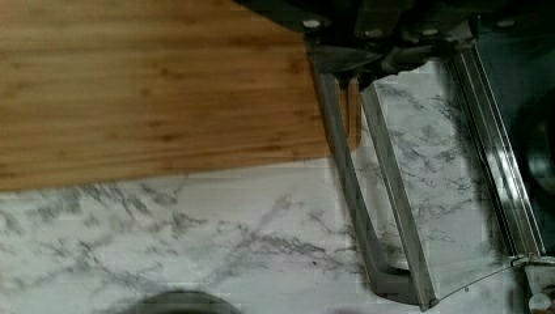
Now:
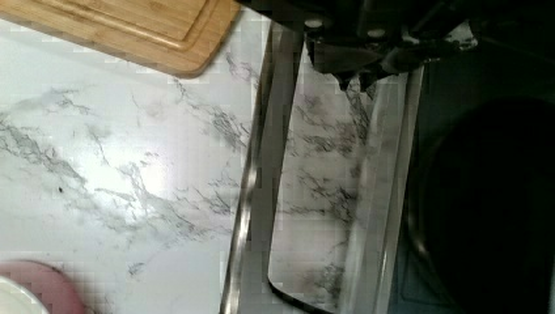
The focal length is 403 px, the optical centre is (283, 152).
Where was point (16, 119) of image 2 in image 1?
[265, 230]
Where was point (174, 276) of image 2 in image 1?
hidden
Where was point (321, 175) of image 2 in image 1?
[457, 177]
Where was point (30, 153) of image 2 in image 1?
[285, 248]
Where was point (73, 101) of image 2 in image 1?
[292, 201]
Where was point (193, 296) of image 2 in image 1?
hidden
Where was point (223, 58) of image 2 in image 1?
[362, 128]
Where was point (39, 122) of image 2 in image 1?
[280, 225]
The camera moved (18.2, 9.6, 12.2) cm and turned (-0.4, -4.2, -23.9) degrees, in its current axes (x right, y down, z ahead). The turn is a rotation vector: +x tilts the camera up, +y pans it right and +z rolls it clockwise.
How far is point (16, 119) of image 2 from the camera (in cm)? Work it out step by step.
In image 1: (265, 230)
Lens distortion: small
Without the rotation = (265, 230) rotated by (0.4, 4.2, 23.9) degrees = (264, 219)
Shift in x = 264 - 16 = 248 px
Pixels from centre = 264 - 283 = -19 px
Depth = (focal length · move right - pixels from centre · move ahead) / shift = (403 · 18.2 - (-19) · 12.2) / 248 = (7334.6 - (-231.8)) / 248 = 7566.4 / 248 = 30.5 cm
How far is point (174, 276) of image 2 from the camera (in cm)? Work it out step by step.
In image 1: hidden, so can't triangulate
Depth ≈ 31.9 cm
